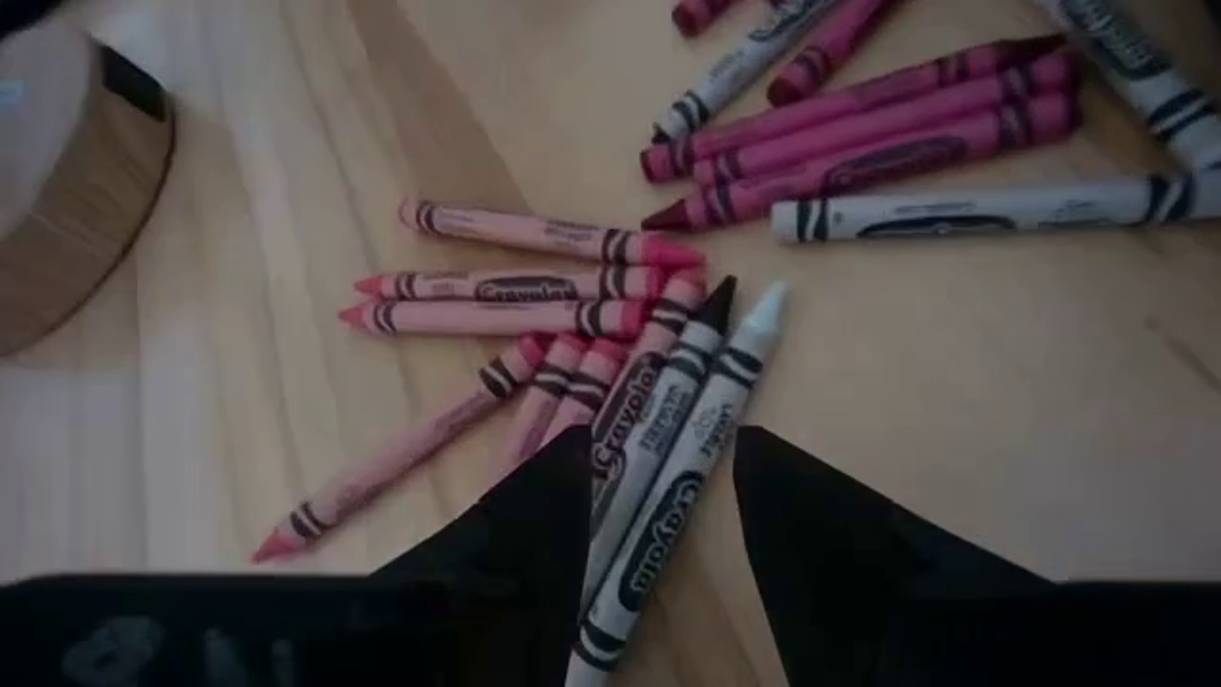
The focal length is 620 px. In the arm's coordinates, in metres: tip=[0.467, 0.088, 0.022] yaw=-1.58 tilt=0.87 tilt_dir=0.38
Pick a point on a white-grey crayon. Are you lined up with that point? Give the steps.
White-grey crayon: pixel (716, 413)
Going straight down, the gripper lands at: (698, 476)
Error right in the picture ≈ 0.005 m
Error up in the picture ≈ 0.013 m
Picture right, in the arm's axes = (cos(yaw), sin(yaw)) = (cos(-1.58), sin(-1.58)) = (-0.009, -1.000)
Picture up, in the arm's axes = (-sin(yaw), cos(yaw)) = (1.000, -0.009)
Move = error right · picture right + error up · picture up = 0.005 · (-0.009, -1.000) + 0.013 · (1.000, -0.009) = (0.013, -0.005) m
New position = tip + move = (0.467, 0.088) + (0.013, -0.005) = (0.480, 0.083) m
Distance to move = √(0.013² + (-0.005)²) = 0.014 m
Lined up (within 0.02 m)? 0.014 < 0.02, so yes
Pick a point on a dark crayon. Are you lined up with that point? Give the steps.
Dark crayon: pixel (657, 390)
Going straight down, the gripper lands at: (698, 476)
Error right in the picture ≈ -0.007 m
Error up in the picture ≈ 0.019 m
Picture right, in the arm's axes = (cos(yaw), sin(yaw)) = (cos(-1.58), sin(-1.58)) = (-0.009, -1.000)
Picture up, in the arm's axes = (-sin(yaw), cos(yaw)) = (1.000, -0.009)
Move = error right · picture right + error up · picture up = -0.007 · (-0.009, -1.000) + 0.019 · (1.000, -0.009) = (0.019, 0.007) m
New position = tip + move = (0.467, 0.088) + (0.019, 0.007) = (0.486, 0.095) m
Distance to move = √(0.019² + 0.007²) = 0.02025 m
Lined up (within 0.02 m)? 0.02025 ≥ 0.02, so no
